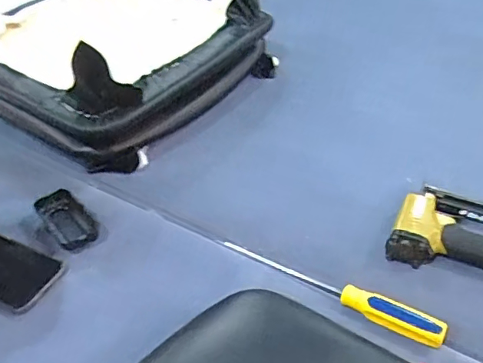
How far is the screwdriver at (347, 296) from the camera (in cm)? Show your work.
Edge pixels: (220, 242), (445, 341)
Actual size parallel to the image plane: about 28.5 cm
Size in the image = sqrt((445 - 220)^2 + (341 - 242)^2) = 246 px
Focal length: about 490 px
Depth = focal length * actual size / size in the image = 490 * 28.5 / 246 = 56.8 cm
